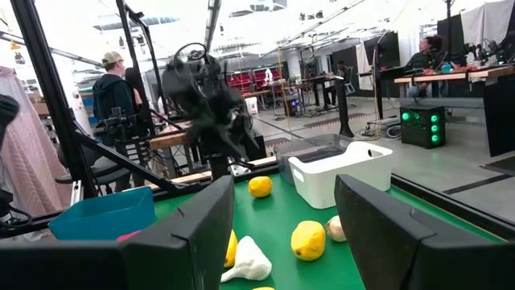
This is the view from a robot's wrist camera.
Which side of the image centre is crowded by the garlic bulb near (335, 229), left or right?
right

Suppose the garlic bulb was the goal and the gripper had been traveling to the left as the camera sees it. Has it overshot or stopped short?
overshot

